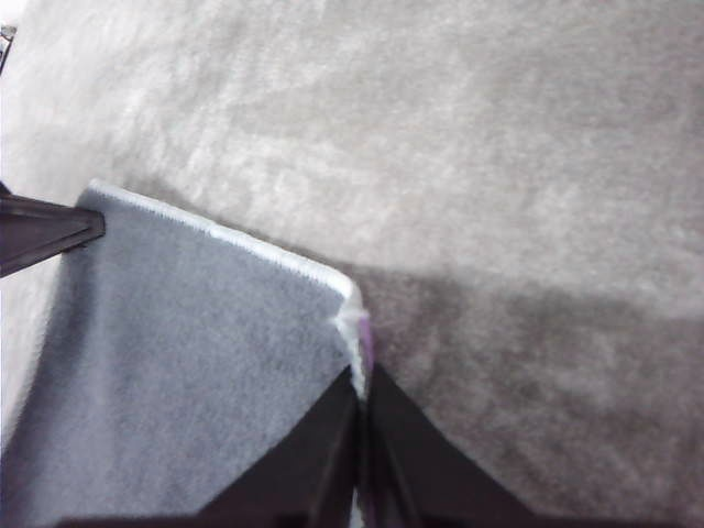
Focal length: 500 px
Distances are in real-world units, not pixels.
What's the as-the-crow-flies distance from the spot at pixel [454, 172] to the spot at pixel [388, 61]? They're about 5.3 cm apart.
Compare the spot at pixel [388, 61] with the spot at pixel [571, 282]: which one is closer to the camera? I'd say the spot at pixel [571, 282].
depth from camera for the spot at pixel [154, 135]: Maybe 27.7 cm.
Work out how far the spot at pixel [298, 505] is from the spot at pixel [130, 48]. Just about 35.8 cm.
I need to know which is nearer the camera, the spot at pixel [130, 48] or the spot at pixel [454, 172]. The spot at pixel [454, 172] is in front.
